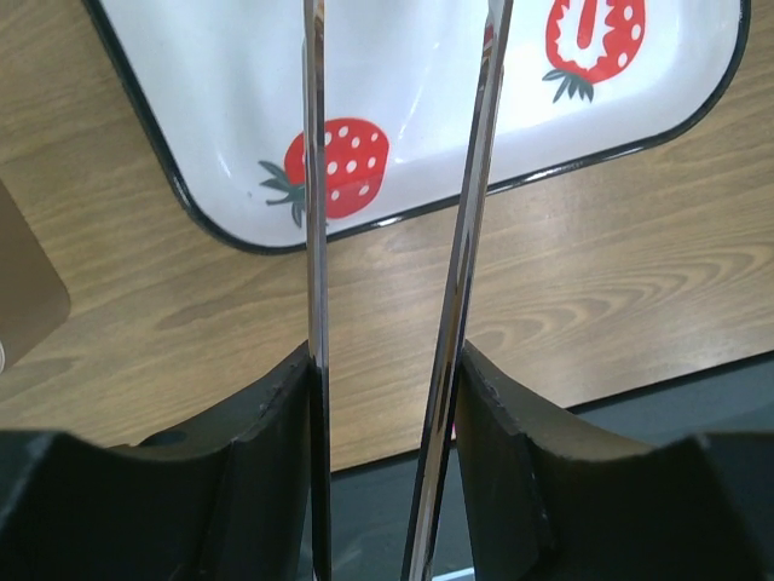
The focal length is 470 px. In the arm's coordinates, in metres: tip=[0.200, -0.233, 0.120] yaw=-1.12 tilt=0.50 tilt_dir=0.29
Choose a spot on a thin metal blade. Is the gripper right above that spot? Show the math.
Thin metal blade: pixel (439, 416)
Going straight down, the gripper lands at: (369, 247)
Gap right in the image ≈ 0.012 m
Gap up in the image ≈ -0.006 m
Image right, in the arm's axes = (cos(yaw), sin(yaw)) = (cos(-1.12), sin(-1.12)) = (0.436, -0.900)
Image up, in the arm's axes = (-sin(yaw), cos(yaw)) = (0.900, 0.436)
Move = gap right · image right + gap up · image up = 0.012 · (0.436, -0.900) + (-0.006) · (0.900, 0.436) = (0.000, -0.013) m
Target = tip + move = (0.200, -0.233) + (0.000, -0.013) = (0.200, -0.246) m
Length of the move = √(0.000² + (-0.013)²) = 0.013 m
Lined up (within 0.02 m)? 0.013 < 0.02, so yes
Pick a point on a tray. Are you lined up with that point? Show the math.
Tray: pixel (608, 78)
Going straight down, the gripper lands at: (369, 247)
Gap right in the image ≈ 0.114 m
Gap up in the image ≈ 0.082 m
Image right, in the arm's axes = (cos(yaw), sin(yaw)) = (cos(-1.12), sin(-1.12)) = (0.436, -0.900)
Image up, in the arm's axes = (-sin(yaw), cos(yaw)) = (0.900, 0.436)
Move = gap right · image right + gap up · image up = 0.114 · (0.436, -0.900) + 0.082 · (0.900, 0.436) = (0.124, -0.067) m
Target = tip + move = (0.200, -0.233) + (0.124, -0.067) = (0.324, -0.300) m
Length of the move = √(0.124² + (-0.067)²) = 0.141 m
Lined up (within 0.02 m)? 0.141 ≥ 0.02, so no
